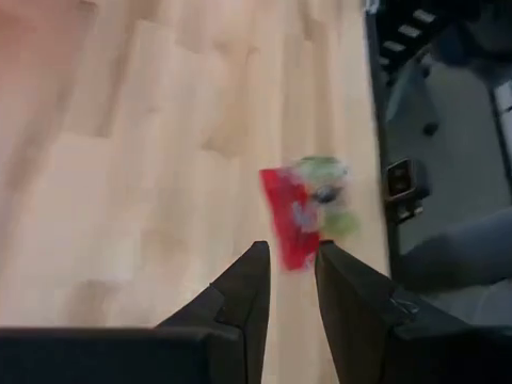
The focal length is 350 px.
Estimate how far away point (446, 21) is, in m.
0.693
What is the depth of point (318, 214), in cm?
38.7
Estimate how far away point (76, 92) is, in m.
0.327
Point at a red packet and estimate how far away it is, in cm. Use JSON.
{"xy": [293, 208], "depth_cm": 37.6}
